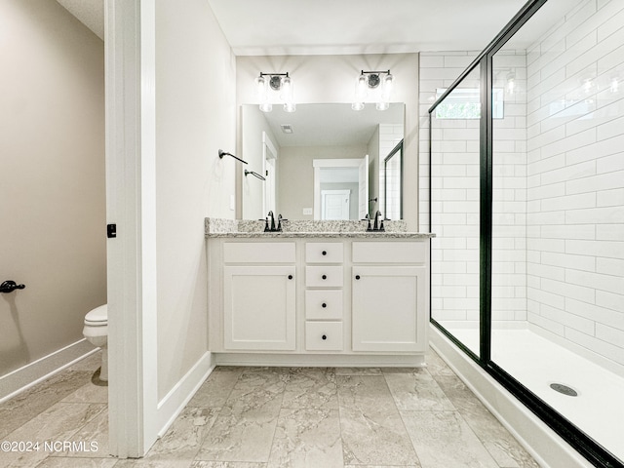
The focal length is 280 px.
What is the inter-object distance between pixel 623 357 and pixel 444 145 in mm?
1750

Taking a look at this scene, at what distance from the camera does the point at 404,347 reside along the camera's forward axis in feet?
5.82

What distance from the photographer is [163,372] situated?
1.27 metres

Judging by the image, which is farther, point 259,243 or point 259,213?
point 259,213

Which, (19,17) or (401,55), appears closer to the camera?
(19,17)

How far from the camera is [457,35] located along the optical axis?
216 centimetres

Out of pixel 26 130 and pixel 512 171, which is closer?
pixel 26 130

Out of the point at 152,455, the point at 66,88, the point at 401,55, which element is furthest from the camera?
the point at 401,55

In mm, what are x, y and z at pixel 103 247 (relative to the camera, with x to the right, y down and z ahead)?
(-1634, 103, 2230)

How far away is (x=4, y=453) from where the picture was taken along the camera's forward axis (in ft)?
3.66

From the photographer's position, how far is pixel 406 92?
2.38 metres

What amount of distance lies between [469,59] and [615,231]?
5.42 feet

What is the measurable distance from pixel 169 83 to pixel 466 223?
7.45 ft

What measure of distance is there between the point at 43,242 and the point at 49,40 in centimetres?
126

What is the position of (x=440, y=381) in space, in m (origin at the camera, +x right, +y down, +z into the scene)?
(0.76, 0.87, 1.68)

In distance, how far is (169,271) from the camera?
1.32m

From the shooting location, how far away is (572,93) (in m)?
1.91

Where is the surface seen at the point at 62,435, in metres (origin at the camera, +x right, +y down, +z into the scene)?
(-1.07, 0.86, 1.22)

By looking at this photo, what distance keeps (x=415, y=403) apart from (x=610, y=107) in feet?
6.63

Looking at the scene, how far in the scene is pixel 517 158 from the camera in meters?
2.16

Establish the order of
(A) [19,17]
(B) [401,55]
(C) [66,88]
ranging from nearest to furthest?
(A) [19,17]
(C) [66,88]
(B) [401,55]

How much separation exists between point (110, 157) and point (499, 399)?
6.50 ft

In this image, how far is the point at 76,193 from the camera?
1.98 m
